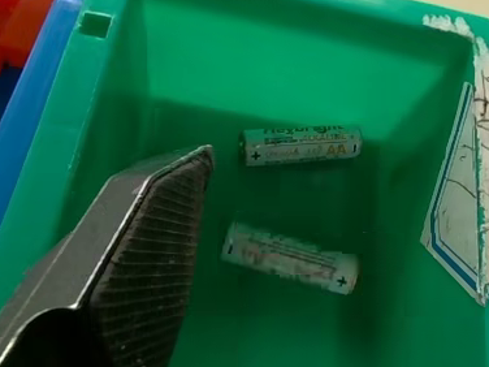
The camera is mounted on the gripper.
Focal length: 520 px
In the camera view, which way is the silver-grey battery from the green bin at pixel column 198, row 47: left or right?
right
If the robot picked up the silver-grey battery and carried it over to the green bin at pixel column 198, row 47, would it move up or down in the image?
up
